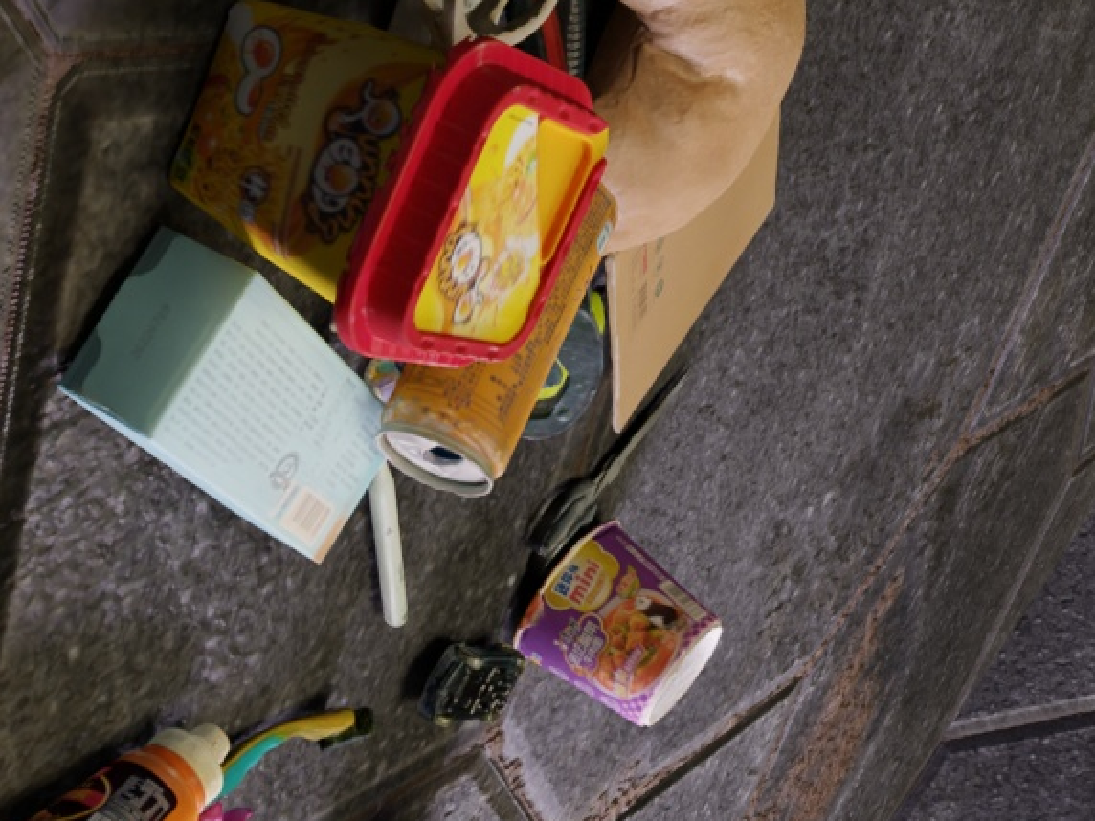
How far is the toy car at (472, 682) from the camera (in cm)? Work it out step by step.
Opposite edges: (423, 682), (518, 681)
True size across the line of sight ≈ 5.7 cm
Size in the image = √((518 − 423)² + (682 − 681)²) = 95 px
Focal length ≈ 1760 px
Distance = focal length × true size / size in the image = 1760 × 5.7 / 95 = 105.6 cm
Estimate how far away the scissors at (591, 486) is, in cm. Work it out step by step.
Opposite edges: (690, 370), (530, 536)
True size across the line of sight ≈ 14.7 cm
Size in the image = √((690 − 530)² + (536 − 370)²) = 231 px
Distance = focal length × true size / size in the image = 1760 × 14.7 / 231 = 112.0 cm
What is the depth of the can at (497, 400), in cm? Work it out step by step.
Opposite edges: (603, 185), (463, 497)
True size across the line of sight ≈ 14.9 cm
Size in the image = √((603 − 463)² + (497 − 185)²) = 342 px
Distance = focal length × true size / size in the image = 1760 × 14.9 / 342 = 76.7 cm
